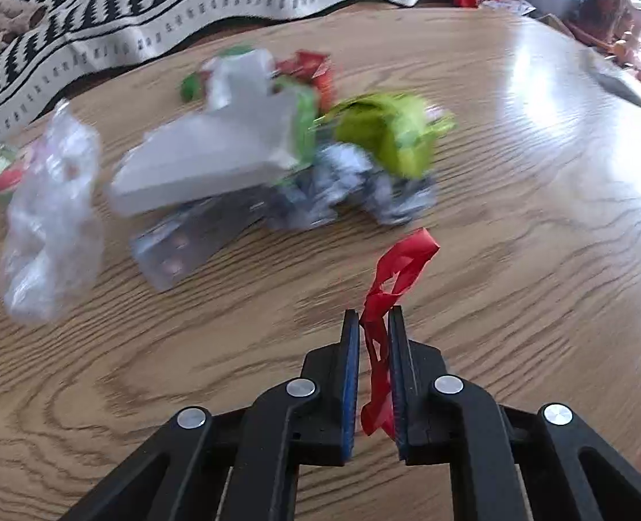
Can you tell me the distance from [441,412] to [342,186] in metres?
0.126

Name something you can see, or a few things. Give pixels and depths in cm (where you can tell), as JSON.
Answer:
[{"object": "crumpled red ribbon scrap", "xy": [395, 273]}, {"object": "round wooden table", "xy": [539, 215], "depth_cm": 19.2}]

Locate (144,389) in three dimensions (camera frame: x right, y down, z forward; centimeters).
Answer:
(-8.8, 6.3, 14.9)

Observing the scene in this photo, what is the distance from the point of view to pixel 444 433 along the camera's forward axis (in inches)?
2.57

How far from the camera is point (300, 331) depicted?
0.538ft

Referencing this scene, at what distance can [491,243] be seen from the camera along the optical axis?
7.24 inches

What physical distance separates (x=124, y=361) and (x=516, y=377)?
0.632 feet

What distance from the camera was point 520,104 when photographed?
0.265 metres

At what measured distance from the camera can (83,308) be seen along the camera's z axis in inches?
6.87

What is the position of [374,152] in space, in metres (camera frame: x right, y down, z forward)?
(0.029, -0.059, 0.185)

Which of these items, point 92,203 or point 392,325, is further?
point 92,203

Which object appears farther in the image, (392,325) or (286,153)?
(286,153)

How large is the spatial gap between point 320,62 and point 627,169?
27.5cm

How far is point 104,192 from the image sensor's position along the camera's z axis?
22.6cm

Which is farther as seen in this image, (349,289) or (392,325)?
(349,289)

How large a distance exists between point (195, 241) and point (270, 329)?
0.227 ft

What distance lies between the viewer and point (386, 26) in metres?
0.368

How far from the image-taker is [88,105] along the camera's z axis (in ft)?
1.012
